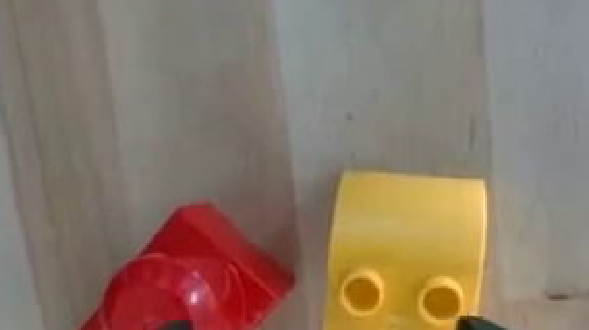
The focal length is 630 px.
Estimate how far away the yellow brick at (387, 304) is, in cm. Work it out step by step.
True span ≈ 3.0 cm
Endpoints: (326, 298), (474, 313)
Apparent span = √((474 − 326)² + (313 − 298)²) = 149 px
Distance from the camera = focal length × true span ÷ apparent span = 630 × 3.0 ÷ 149 = 12.7 cm
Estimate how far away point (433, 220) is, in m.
0.135
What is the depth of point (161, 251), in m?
0.140
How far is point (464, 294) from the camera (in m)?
0.128
